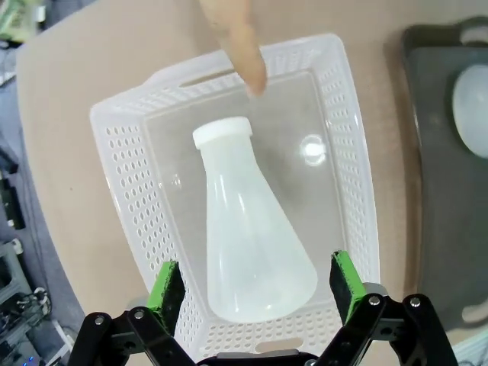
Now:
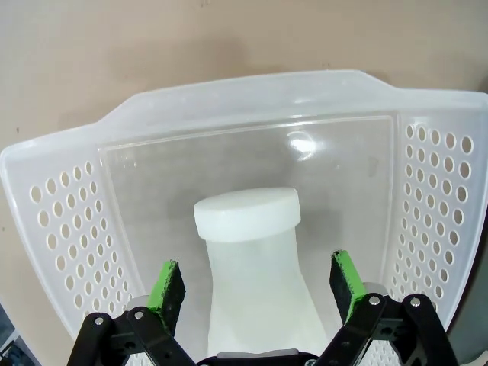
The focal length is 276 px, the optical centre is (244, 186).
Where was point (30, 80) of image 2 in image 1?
[93, 88]
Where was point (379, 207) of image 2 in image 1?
[312, 132]
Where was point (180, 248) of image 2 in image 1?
[190, 175]
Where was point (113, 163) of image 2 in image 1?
[148, 127]
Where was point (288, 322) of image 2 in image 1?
[247, 193]
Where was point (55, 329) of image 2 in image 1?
[104, 269]
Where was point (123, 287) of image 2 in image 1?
[155, 204]
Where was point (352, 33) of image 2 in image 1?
[273, 32]
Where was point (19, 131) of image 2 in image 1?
[87, 120]
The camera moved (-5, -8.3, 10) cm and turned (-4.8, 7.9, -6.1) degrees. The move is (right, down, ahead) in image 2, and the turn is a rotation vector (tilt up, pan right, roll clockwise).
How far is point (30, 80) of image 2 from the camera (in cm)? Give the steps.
Match in image 1: (93, 88)
Lens distortion: too large to triangulate
Depth by eye ≈ 13.8 cm
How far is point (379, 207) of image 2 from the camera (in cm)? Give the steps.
Match in image 1: (312, 132)
Lens distortion: too large to triangulate
Depth by eye ≈ 16.5 cm
